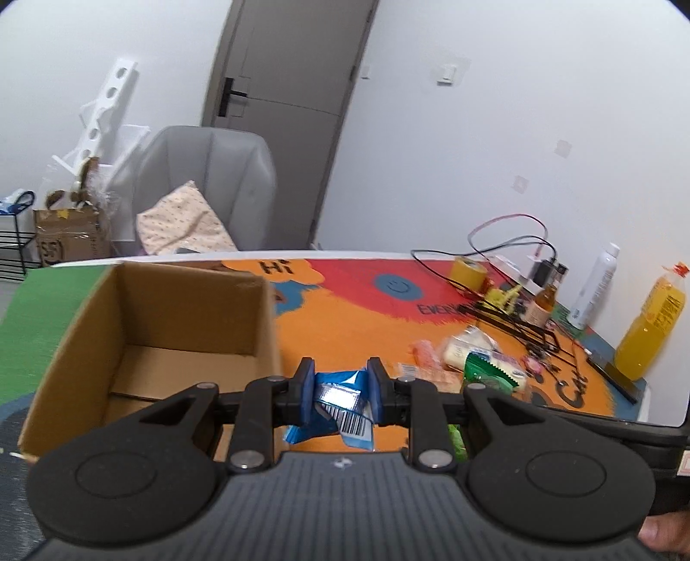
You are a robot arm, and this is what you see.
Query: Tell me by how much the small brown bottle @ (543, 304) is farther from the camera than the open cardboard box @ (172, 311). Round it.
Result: 28 cm.
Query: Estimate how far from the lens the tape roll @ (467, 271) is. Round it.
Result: 64 cm.
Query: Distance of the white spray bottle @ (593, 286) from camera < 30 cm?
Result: No.
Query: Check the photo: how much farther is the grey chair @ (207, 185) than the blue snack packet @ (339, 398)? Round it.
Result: 85 cm.
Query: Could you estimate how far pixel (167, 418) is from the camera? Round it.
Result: 8 cm.
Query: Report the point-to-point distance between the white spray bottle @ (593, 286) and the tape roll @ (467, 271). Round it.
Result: 36 cm.
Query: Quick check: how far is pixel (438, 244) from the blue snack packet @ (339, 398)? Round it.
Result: 123 cm.
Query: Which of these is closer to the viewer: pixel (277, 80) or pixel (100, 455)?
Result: Pixel (100, 455).
